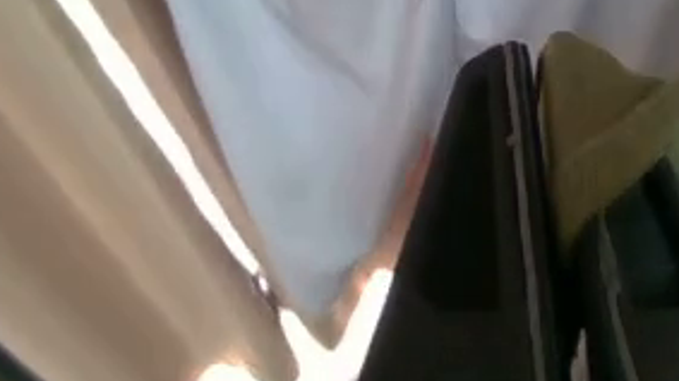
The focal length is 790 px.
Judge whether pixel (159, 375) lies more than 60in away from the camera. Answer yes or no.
no

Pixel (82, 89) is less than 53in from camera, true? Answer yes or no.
yes

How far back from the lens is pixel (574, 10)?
19.1in

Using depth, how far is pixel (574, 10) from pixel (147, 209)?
20.6in

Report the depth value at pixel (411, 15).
22.3in

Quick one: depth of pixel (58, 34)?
26.8in

